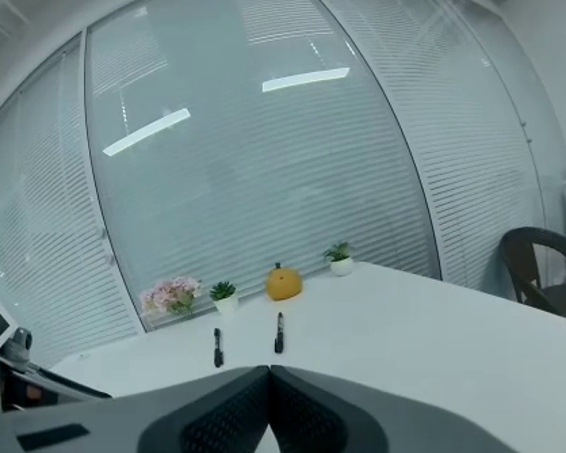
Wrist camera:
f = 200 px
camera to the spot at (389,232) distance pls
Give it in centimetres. 65.7 centimetres.
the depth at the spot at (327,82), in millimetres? 677 millimetres.
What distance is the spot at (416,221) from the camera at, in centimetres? 66.7 centimetres.
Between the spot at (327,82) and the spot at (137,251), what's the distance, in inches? 34.2 inches.
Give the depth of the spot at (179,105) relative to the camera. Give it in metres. 0.634 metres.
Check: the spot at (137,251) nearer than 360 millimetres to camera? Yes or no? No.
